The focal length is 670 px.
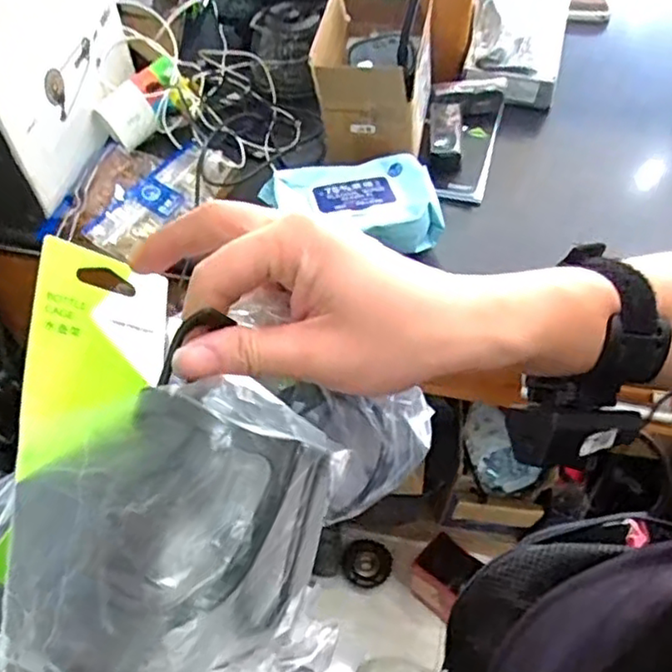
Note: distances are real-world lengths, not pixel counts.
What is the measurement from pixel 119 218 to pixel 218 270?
568mm

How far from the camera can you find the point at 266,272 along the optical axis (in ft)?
0.88

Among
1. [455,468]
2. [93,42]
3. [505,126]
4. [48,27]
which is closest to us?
[48,27]

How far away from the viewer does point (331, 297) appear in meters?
0.26

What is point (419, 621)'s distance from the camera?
1390 mm

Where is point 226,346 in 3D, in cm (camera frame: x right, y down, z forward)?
(-4.4, 0.4, 26.9)

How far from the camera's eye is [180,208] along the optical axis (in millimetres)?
809

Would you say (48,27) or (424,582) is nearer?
(48,27)

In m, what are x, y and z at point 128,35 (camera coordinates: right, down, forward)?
(-0.288, -0.416, 0.945)

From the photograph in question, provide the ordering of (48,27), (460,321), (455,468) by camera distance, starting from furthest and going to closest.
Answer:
1. (455,468)
2. (48,27)
3. (460,321)

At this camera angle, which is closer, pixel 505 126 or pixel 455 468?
pixel 505 126

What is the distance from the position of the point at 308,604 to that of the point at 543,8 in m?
1.17

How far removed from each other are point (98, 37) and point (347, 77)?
1.113ft

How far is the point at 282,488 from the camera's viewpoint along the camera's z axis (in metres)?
0.21

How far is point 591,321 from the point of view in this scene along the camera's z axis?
302 millimetres

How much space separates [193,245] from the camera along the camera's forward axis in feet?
1.01

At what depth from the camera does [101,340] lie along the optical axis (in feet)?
1.01

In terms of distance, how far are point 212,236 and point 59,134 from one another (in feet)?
1.95

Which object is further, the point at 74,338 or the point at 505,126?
the point at 505,126

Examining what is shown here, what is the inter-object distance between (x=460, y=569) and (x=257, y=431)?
3.860ft

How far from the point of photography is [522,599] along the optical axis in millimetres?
418

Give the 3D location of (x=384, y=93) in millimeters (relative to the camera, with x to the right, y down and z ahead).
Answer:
(55, -277, 775)

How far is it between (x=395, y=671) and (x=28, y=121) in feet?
3.74
